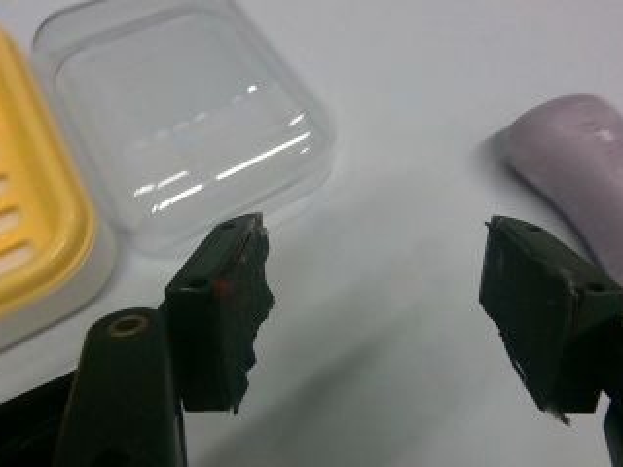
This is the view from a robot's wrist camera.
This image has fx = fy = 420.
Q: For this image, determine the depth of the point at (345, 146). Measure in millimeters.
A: About 193 millimeters from the camera.
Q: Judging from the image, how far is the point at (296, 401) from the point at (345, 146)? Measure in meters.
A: approx 0.110 meters
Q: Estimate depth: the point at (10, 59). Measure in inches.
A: It's 6.5 inches away.
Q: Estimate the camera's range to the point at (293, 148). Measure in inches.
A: Looks like 7.5 inches.
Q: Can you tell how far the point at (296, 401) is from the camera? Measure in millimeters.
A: Maybe 145 millimeters.
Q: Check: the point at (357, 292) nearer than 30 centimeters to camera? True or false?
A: true
